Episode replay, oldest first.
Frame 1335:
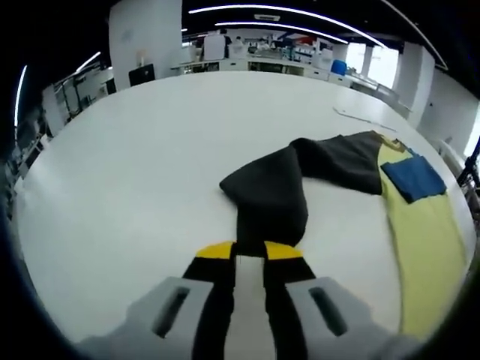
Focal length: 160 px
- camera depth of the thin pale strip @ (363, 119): 37 cm
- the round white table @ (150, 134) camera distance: 26 cm
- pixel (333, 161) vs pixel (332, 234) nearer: Pixel (332, 234)
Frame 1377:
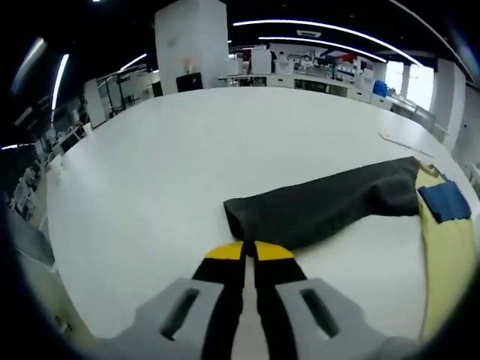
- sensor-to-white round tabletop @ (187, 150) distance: 30 cm
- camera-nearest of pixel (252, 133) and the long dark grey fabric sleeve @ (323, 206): The long dark grey fabric sleeve @ (323, 206)
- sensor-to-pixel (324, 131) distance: 35 cm
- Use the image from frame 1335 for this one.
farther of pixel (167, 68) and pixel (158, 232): Pixel (167, 68)
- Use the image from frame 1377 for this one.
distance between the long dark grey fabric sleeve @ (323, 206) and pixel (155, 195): 23 cm
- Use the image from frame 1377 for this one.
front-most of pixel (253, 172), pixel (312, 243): Pixel (312, 243)
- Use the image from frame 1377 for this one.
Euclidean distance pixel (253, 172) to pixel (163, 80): 293 cm
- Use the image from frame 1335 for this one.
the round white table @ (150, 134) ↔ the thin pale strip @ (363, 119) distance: 57 cm
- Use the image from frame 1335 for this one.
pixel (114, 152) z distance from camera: 22 cm
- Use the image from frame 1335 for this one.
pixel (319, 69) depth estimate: 172 cm
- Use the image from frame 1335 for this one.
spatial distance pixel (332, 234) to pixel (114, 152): 37 cm
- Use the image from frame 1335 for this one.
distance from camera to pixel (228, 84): 53 cm
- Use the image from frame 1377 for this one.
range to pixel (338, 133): 34 cm
